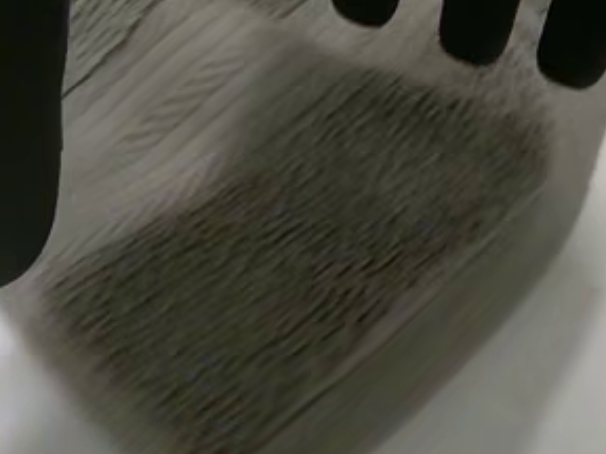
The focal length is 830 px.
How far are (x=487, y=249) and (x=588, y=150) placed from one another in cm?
6.0

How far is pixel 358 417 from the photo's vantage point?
165 mm

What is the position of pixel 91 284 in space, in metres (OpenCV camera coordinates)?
(-0.042, 0.012, 0.169)

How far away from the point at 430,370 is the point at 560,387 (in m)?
0.032

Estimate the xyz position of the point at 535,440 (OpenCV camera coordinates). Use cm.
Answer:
(4.9, 4.5, 17.1)

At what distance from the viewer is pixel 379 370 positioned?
17.3 cm

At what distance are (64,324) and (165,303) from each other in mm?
20

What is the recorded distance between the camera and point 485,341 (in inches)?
7.25

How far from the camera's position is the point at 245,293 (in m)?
0.175

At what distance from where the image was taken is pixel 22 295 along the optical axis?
0.165 meters

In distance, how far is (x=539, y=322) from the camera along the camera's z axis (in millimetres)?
192

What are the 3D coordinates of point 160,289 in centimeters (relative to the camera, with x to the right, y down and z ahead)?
(-2.9, 1.3, 17.2)

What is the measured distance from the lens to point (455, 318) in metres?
0.186

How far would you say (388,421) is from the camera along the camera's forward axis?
16.6cm

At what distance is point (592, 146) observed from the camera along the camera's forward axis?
23.9 cm

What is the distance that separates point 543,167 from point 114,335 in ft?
0.404
